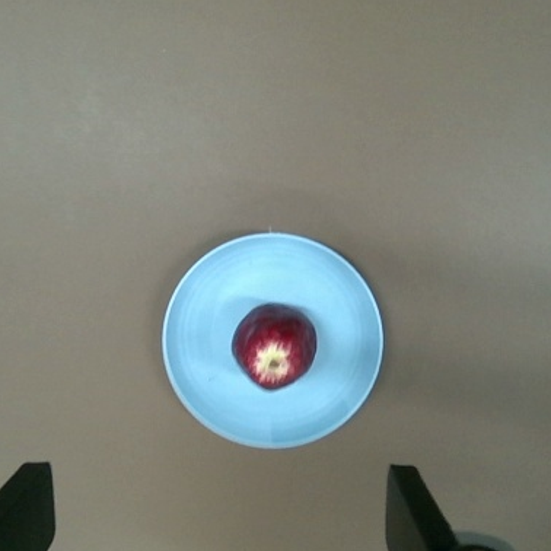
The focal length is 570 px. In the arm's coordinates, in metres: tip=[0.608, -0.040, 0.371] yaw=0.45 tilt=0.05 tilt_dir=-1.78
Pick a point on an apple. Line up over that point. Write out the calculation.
Apple: at (274, 346)
Going straight down, the gripper lands at: (255, 308)
Gap right in the picture ≈ 0.016 m
Gap up in the picture ≈ -0.023 m
Picture right, in the arm's axes = (cos(yaw), sin(yaw)) = (cos(0.45), sin(0.45)) = (0.900, 0.435)
Picture up, in the arm's axes = (-sin(yaw), cos(yaw)) = (-0.435, 0.900)
Move = gap right · picture right + gap up · picture up = 0.016 · (0.900, 0.435) + (-0.023) · (-0.435, 0.900) = (0.024, -0.014) m
Target = tip + move = (0.608, -0.040) + (0.024, -0.014) = (0.632, -0.054) m
Length of the move = √(0.024² + (-0.014)²) = 0.028 m
Already lined up (within 0.02 m)? 0.028 ≥ 0.02, so no
